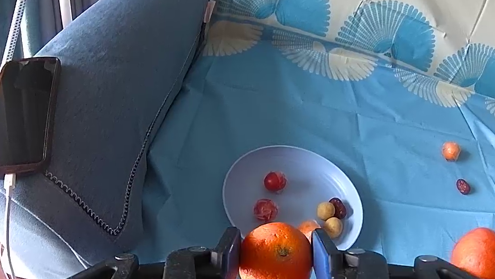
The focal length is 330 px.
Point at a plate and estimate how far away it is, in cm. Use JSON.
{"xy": [316, 180], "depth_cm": 49.4}
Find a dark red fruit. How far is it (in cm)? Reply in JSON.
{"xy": [341, 210], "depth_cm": 45.2}
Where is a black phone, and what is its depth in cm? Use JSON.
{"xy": [15, 139], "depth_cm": 23.0}
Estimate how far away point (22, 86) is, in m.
0.266
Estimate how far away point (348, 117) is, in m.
0.636
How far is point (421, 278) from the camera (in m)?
0.084
